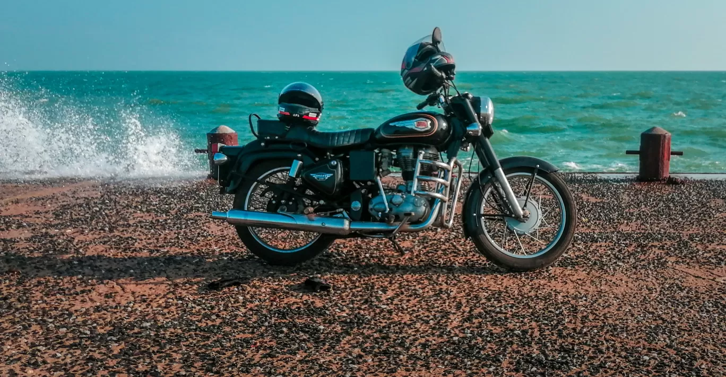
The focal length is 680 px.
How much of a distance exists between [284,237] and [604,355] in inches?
114

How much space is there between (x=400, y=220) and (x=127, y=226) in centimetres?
329

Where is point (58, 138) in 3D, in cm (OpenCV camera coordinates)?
(-684, -112, 1524)

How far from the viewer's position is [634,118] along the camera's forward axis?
32938 mm

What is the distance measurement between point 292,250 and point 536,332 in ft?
7.17

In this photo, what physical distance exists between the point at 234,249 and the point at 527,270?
8.40 ft

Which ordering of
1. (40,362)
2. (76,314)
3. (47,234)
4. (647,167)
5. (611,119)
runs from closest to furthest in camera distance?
(40,362) < (76,314) < (47,234) < (647,167) < (611,119)

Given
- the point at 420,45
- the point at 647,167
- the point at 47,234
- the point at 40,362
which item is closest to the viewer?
the point at 40,362

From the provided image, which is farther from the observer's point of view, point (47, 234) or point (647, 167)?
point (647, 167)

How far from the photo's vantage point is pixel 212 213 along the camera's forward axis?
17.4 feet

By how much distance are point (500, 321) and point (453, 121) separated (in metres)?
1.70

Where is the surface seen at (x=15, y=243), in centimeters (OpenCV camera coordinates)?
(-321, 50, 625)

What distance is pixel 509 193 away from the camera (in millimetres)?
5277

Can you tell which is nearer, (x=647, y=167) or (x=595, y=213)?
(x=595, y=213)

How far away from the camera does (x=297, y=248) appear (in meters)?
5.50

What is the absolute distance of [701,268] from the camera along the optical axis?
548 centimetres

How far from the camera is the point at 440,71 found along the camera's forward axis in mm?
5242

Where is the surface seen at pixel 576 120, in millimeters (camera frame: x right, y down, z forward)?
(9496, -3043, 30141)

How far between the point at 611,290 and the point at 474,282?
3.19 feet

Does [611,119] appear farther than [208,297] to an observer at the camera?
Yes

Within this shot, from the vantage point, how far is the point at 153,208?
8.05m

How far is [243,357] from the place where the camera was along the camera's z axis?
373 cm

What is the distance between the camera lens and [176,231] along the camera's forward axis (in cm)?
679
